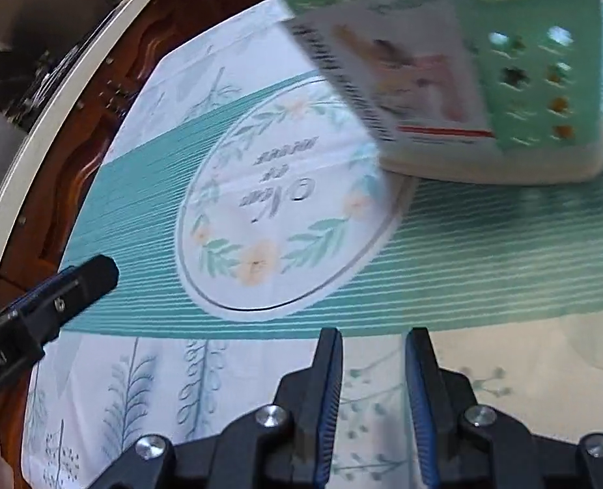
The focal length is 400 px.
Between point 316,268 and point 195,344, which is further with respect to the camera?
point 195,344

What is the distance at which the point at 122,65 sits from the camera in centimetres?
70.2

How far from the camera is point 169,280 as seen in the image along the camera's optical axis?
0.29 metres

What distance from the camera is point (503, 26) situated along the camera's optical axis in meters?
0.11

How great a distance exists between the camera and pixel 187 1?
87.6cm

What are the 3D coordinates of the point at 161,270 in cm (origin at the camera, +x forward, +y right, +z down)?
(30.3, -11.1, 2.0)

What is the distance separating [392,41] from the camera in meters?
0.13

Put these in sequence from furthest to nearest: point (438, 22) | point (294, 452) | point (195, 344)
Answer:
point (195, 344)
point (438, 22)
point (294, 452)

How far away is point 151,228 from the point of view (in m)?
0.34

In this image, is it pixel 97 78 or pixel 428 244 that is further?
pixel 97 78

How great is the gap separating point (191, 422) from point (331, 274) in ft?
0.41

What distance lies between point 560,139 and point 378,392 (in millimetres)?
140

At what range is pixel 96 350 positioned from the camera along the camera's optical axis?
310 mm

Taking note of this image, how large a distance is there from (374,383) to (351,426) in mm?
23

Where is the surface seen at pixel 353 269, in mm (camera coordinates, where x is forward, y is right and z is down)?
(207, 27, 13)

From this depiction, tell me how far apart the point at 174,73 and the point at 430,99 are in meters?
0.48

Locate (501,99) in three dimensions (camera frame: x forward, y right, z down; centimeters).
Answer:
(13.5, 7.7, -5.8)

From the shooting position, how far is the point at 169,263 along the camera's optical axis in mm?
300

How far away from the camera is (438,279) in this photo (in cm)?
17.8

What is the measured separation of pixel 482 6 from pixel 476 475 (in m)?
0.13

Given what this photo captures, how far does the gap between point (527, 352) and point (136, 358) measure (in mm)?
259

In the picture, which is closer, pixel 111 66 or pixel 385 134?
pixel 385 134

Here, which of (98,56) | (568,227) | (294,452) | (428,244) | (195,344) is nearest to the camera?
(294,452)
